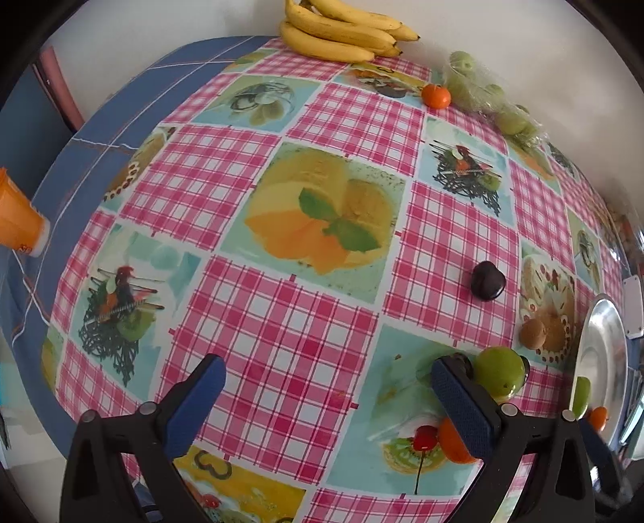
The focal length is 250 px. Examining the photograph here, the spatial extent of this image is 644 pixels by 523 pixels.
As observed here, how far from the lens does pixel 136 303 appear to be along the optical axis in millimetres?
144

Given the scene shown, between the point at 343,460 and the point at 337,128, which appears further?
the point at 337,128

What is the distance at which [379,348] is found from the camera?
152 millimetres

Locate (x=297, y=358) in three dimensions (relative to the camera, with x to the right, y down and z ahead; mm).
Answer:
(-18, 46, 146)

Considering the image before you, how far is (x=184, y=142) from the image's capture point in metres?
0.192

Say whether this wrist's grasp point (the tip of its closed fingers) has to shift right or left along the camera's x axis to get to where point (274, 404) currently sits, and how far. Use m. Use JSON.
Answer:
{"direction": "left", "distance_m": 0.031}

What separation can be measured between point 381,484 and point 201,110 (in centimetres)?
39.3

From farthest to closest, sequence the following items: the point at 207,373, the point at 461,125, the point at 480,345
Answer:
the point at 461,125, the point at 480,345, the point at 207,373

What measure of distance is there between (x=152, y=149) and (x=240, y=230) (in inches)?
6.59

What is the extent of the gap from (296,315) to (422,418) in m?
0.111

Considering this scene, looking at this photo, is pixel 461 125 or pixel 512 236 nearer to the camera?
pixel 512 236

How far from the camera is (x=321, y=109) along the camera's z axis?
8.43 inches

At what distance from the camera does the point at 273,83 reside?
226 millimetres

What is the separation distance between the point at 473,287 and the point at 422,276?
4.2 cm

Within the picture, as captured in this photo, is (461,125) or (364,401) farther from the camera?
(461,125)

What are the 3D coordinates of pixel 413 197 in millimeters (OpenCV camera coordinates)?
(73, -72, 189)

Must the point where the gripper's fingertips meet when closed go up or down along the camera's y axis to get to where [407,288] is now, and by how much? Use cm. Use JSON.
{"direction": "up", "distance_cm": 3.1}

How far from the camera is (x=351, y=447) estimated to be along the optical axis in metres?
0.131

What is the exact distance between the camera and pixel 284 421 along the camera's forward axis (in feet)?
0.438

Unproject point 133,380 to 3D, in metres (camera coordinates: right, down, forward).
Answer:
(-0.140, 0.071, 0.128)

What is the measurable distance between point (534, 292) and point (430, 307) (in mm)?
128

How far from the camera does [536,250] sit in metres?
0.188

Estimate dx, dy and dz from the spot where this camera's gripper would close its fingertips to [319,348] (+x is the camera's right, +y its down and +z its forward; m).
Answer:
(-0.004, 0.005, 0.019)

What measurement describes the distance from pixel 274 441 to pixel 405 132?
0.959 ft

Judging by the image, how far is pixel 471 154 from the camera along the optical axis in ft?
0.707

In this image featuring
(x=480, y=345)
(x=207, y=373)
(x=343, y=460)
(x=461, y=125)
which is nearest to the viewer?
(x=207, y=373)

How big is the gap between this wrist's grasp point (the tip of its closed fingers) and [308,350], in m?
0.022
